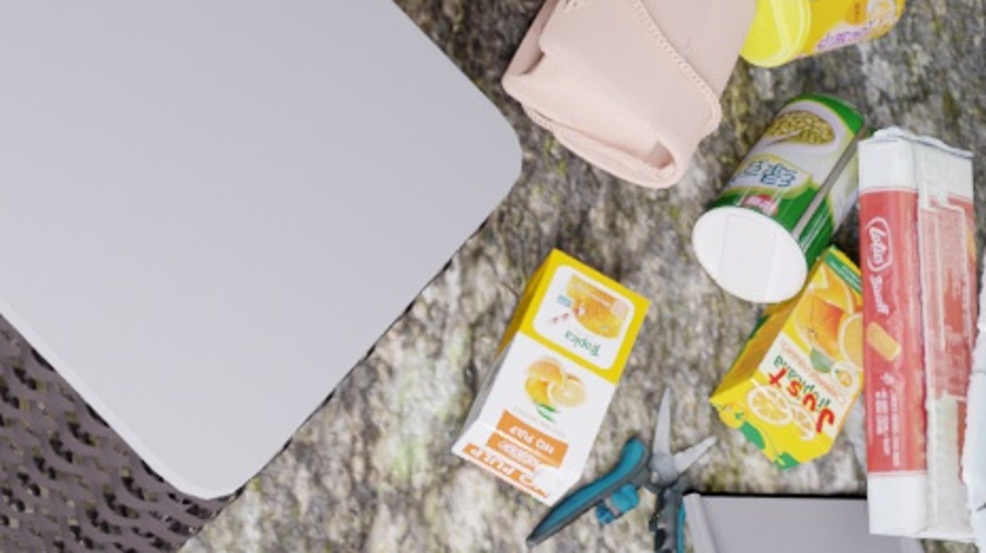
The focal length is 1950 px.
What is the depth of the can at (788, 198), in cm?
112.4
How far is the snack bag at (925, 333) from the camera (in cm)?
108.7
